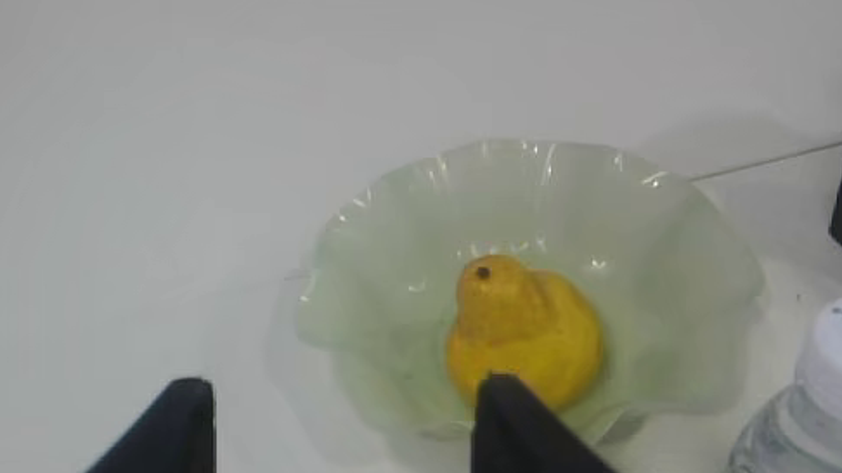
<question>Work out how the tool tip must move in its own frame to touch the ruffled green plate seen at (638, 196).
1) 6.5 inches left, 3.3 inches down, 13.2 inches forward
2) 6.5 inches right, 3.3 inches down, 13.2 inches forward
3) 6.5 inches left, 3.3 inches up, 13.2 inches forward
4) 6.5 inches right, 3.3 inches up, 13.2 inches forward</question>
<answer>2)</answer>
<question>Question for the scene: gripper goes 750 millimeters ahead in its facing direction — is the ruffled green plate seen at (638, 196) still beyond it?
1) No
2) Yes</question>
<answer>1)</answer>
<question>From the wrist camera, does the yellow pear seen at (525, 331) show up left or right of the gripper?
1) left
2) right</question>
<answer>2)</answer>
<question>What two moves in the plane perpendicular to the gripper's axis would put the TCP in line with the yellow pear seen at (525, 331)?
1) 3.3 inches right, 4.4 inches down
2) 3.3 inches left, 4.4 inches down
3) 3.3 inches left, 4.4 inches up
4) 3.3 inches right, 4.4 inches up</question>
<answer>1)</answer>
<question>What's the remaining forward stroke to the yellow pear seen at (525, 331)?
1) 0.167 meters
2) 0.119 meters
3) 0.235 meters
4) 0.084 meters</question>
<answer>3)</answer>
